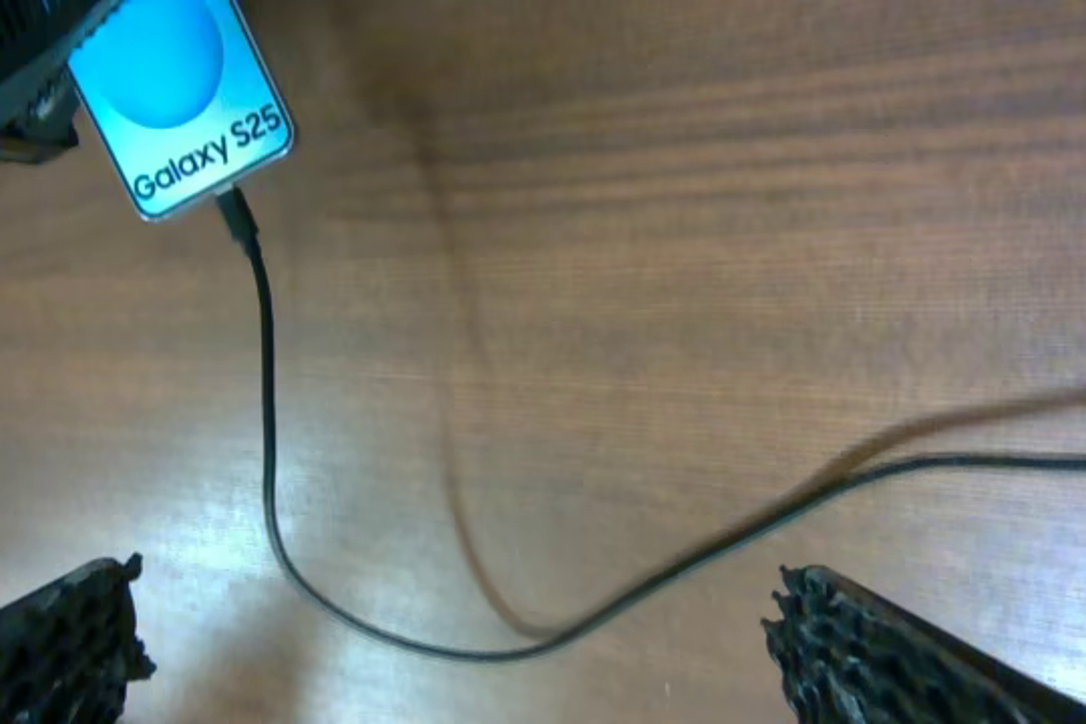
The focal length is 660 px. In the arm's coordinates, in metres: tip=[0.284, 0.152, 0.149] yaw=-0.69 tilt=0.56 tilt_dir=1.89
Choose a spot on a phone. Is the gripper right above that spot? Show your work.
Phone: at (184, 103)
Going straight down, the gripper lands at: (658, 401)
Error right in the image ≈ -0.159 m
Error up in the image ≈ 0.106 m
Image right, in the arm's axes = (cos(yaw), sin(yaw)) = (cos(-0.69), sin(-0.69)) = (0.771, -0.637)
Image up, in the arm's axes = (-sin(yaw), cos(yaw)) = (0.637, 0.771)
Move = error right × image right + error up × image up = -0.159 × (0.771, -0.637) + 0.106 × (0.637, 0.771) = (-0.055, 0.183) m
Goal = tip + move = (0.284, 0.152) + (-0.055, 0.183) = (0.229, 0.335) m
Length of the move = √((-0.055)² + 0.183²) = 0.191 m
Lined up (within 0.02 m)? 0.191 ≥ 0.02, so no
